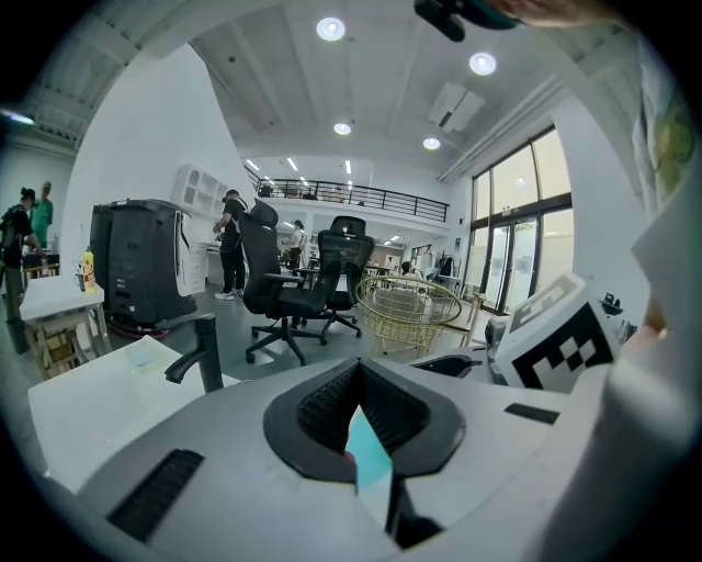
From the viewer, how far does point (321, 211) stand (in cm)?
511.5

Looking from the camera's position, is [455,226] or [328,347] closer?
[328,347]

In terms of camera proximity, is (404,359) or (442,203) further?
(442,203)

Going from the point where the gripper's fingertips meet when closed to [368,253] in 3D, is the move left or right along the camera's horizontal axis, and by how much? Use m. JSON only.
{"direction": "right", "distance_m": 0.111}

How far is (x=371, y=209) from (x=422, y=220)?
5.866 feet

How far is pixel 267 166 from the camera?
19.117 feet

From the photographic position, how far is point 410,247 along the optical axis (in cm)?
663.6

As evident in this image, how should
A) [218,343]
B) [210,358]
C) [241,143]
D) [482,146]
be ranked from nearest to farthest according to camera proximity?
1. [210,358]
2. [218,343]
3. [482,146]
4. [241,143]

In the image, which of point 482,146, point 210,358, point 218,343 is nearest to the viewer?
point 210,358

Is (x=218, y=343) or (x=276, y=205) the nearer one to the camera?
(x=218, y=343)

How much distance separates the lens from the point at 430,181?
524.9 centimetres

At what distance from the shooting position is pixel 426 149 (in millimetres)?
4466

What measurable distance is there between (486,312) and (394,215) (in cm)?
394.4

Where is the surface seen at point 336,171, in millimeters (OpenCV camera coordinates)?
(-732, -4333, 5960)

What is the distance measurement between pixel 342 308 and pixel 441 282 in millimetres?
4611

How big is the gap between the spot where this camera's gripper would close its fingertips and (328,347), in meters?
1.330

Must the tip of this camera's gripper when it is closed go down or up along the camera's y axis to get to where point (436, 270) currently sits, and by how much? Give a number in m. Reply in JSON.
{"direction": "up", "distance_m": 0.349}

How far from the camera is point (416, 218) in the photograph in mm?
5191

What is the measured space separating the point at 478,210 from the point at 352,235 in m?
5.109

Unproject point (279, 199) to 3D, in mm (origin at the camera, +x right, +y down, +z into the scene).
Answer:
(-2508, -2679, 4938)

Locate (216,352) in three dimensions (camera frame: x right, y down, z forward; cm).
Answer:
(-22.8, 12.2, 21.4)

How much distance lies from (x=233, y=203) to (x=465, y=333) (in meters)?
2.803

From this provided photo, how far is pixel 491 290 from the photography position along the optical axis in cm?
349.8

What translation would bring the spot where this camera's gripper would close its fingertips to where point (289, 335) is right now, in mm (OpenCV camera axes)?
(-482, 353, 1014)

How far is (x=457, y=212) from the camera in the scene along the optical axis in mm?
4826

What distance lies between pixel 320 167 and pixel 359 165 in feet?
5.250

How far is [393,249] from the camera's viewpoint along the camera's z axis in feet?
21.157
